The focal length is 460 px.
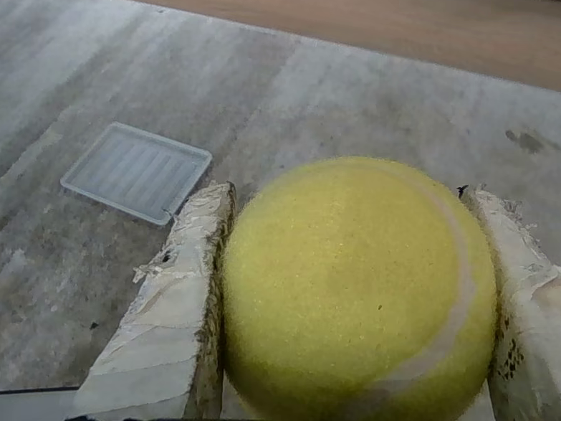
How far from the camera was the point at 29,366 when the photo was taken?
0.768 metres

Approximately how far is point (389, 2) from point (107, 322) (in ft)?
3.226

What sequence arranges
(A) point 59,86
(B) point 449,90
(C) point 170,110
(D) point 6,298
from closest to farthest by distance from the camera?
(D) point 6,298, (B) point 449,90, (C) point 170,110, (A) point 59,86

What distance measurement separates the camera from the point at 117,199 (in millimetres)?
932

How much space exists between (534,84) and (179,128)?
758mm

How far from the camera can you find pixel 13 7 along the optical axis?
4.575 ft

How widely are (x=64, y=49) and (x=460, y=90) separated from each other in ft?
3.262

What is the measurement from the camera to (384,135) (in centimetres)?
92.0

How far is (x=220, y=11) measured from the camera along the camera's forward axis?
4.080ft

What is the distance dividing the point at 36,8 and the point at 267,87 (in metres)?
0.805

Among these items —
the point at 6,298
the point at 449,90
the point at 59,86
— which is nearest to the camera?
the point at 6,298

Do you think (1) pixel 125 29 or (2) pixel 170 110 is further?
(1) pixel 125 29

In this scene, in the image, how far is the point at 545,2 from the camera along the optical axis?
3.519 ft

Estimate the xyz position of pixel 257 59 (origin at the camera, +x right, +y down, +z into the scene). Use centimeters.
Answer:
(-5.3, -35.5, 110.5)

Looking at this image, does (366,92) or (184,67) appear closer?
(366,92)

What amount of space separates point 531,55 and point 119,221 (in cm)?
93.9

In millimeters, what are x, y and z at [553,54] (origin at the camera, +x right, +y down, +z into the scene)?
(599, -343, 982)

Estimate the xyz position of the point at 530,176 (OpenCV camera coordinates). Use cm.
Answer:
(45.8, -6.1, 81.6)

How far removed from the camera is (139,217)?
2.943 ft

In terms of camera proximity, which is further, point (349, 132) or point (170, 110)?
point (170, 110)

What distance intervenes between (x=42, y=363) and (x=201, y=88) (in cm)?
64.7

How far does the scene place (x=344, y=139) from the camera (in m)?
0.928

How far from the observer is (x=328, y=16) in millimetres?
1164
